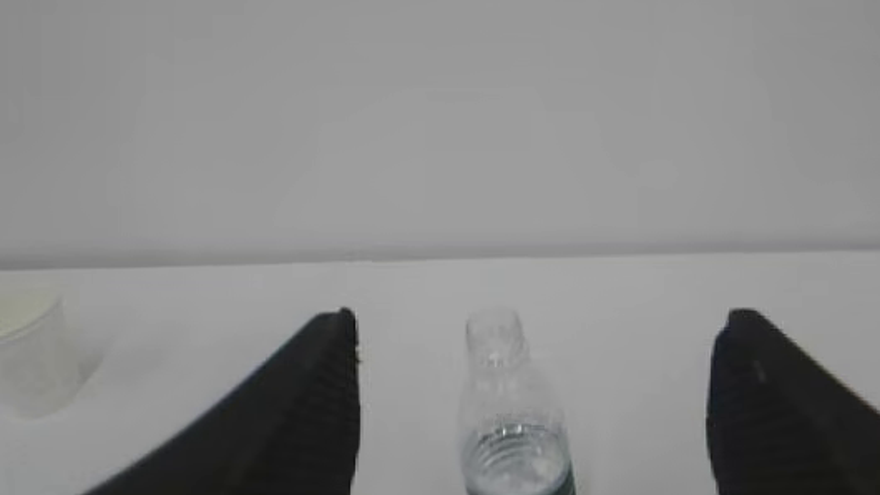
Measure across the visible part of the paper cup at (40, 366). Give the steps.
Physical span ≈ 9.9 cm
Edges: (40, 289), (40, 416)
Apparent span = 416 - 289 = 127 px
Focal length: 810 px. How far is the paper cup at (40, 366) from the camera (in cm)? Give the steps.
Distance from the camera = focal length × physical span / apparent span = 810 × 9.9 / 127 = 63.1 cm
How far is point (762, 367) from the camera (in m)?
0.098
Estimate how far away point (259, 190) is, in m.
0.763
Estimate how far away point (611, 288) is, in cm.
69.5
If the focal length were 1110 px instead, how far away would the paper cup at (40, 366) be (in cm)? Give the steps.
Distance from the camera = focal length × physical span / apparent span = 1110 × 9.9 / 127 = 86.5 cm
